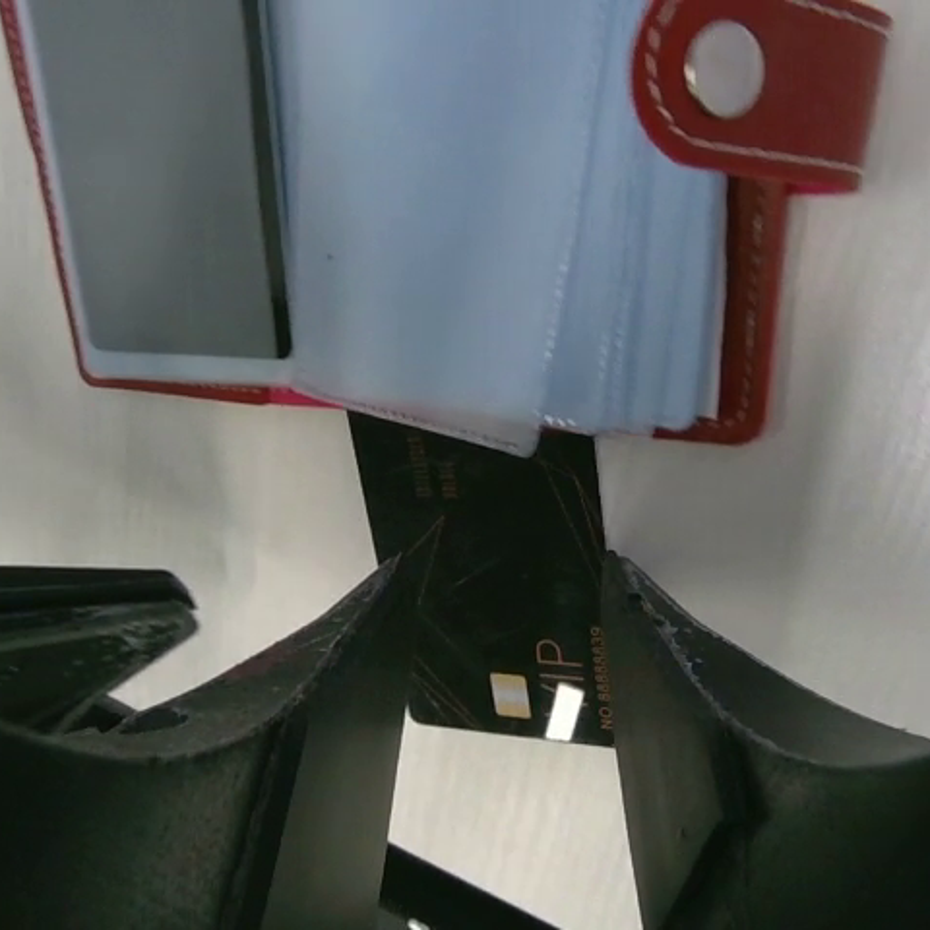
Q: Suppose the black card near column 510, row 653 is pushed on its left side, camera view. Does it slide toward the wallet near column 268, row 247?
A: no
Q: If the black card near column 510, row 653 and the wallet were packed in a box in reverse order from how the photo shows them, which side would the black card near column 510, row 653 be on, right or left?
A: left
